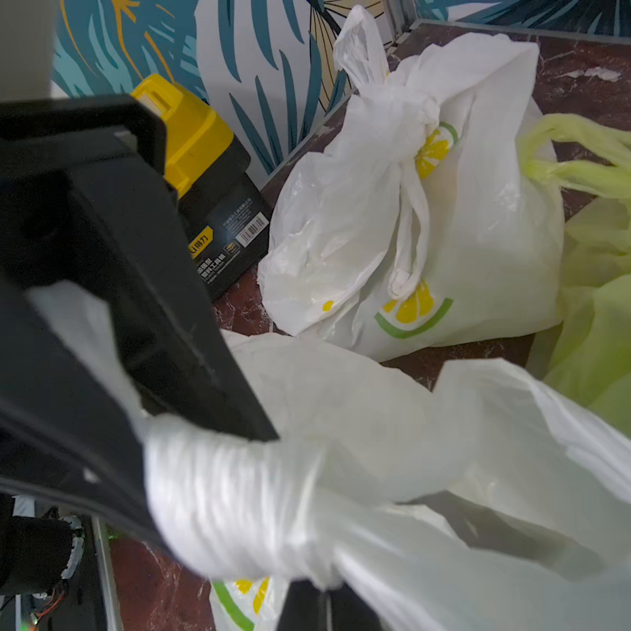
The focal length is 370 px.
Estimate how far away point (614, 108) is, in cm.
34.1
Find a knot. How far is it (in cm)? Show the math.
Position in the image: (407, 149)
Edges: (384, 158), (405, 87)
Span in the image = √((405 − 384)² + (158 − 87)²) = 74 px
Physical span ≈ 5.3 cm
Depth = focal length × physical span ÷ span in the image = 370 × 5.3 ÷ 74 = 26.5 cm
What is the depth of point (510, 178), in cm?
21.4
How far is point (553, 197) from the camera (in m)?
0.236
